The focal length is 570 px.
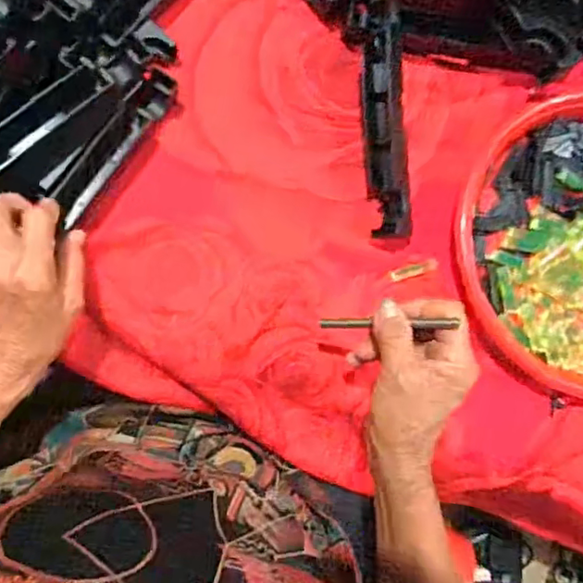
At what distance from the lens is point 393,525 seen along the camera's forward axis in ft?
1.278

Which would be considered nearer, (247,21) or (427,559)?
(427,559)

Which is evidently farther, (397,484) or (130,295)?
(130,295)

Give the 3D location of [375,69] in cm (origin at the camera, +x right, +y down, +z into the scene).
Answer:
(6.6, -18.2, 48.6)

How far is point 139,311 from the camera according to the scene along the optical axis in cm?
44.5

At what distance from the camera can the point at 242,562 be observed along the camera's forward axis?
0.296m

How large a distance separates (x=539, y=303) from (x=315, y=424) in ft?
0.702

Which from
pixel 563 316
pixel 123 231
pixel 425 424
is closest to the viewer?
pixel 425 424

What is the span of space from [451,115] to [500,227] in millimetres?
105

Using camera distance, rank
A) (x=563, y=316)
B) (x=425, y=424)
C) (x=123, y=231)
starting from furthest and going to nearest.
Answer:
(x=563, y=316) → (x=123, y=231) → (x=425, y=424)

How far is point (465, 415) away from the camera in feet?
1.592

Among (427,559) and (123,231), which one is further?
(123,231)

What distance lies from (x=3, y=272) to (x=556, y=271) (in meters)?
0.433

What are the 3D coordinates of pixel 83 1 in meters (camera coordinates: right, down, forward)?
(-0.152, -0.210, 0.410)

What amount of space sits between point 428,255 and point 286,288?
121mm

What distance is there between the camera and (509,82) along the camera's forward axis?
51.1 cm

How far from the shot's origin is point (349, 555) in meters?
0.461

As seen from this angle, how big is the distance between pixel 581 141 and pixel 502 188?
0.269 feet

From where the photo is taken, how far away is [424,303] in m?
0.397

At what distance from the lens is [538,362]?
49.1 cm

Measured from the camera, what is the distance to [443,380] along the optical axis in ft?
1.239

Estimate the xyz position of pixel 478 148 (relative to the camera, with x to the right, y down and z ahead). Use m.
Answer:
(0.154, -0.119, 0.500)

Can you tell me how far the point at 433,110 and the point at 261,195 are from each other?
6.76 inches
